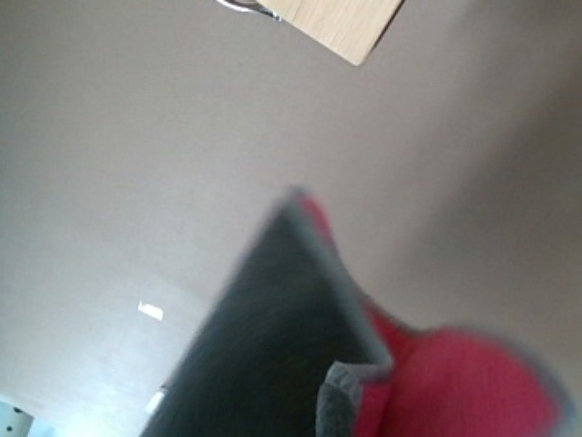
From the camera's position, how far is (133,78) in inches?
21.84

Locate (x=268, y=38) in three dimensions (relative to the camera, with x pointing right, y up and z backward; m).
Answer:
(-0.015, 0.130, -0.472)

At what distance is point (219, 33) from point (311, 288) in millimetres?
320

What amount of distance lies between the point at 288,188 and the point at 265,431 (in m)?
0.411

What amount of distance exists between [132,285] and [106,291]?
0.060 m

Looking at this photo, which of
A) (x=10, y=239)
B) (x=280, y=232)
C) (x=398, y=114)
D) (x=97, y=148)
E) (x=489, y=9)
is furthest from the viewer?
(x=10, y=239)

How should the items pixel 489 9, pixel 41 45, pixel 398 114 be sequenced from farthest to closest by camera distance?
1. pixel 41 45
2. pixel 398 114
3. pixel 489 9

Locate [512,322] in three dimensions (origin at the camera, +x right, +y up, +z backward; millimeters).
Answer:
(212, -100, -585)

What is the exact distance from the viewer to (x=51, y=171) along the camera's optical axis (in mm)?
703

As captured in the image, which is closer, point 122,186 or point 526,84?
point 526,84

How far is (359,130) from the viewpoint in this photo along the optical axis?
0.497m

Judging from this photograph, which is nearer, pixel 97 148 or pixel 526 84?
pixel 526 84

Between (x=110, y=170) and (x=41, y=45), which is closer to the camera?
(x=41, y=45)

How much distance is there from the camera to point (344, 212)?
1.867 feet

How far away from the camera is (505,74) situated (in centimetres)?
41.3

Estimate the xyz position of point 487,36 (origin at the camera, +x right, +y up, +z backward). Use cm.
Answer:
(12.6, 11.7, -40.0)

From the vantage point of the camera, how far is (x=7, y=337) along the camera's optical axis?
3.610ft

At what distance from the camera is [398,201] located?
0.532 metres

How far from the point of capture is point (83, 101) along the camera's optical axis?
0.601 m

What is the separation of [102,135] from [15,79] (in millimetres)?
88

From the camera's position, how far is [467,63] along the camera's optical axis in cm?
41.9

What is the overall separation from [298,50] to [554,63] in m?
0.180

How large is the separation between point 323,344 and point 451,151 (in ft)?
1.040
